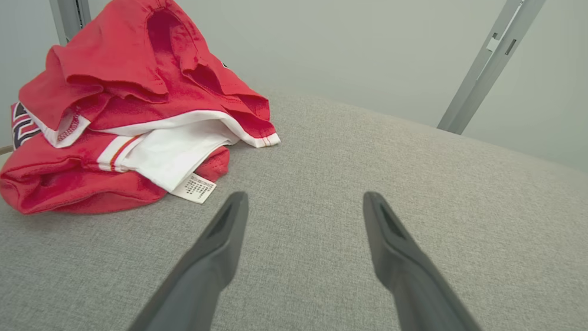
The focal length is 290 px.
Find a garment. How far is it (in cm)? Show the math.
Pixel: (126, 111)
Edges: (18, 210), (215, 56)
Size in the image = √((215 - 18)² + (210 - 56)²) = 250 px
Real size ≈ 20.3 cm
Depth = focal length × real size / size in the image = 290 × 20.3 / 250 = 23.5 cm
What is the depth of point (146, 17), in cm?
25.8
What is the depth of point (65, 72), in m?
0.201
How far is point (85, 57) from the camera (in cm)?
21.7
